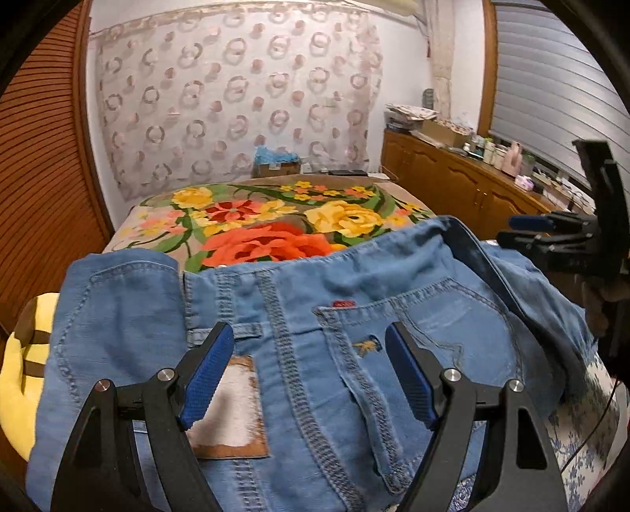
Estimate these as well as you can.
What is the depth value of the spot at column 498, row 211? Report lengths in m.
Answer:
1.043 m
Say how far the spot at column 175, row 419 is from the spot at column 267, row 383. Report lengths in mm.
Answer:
85 mm
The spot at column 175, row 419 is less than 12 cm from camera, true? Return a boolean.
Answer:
True
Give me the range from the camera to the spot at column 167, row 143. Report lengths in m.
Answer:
1.370 m
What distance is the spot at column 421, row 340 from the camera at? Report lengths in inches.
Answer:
6.3 in
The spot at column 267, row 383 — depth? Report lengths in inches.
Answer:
5.2 in
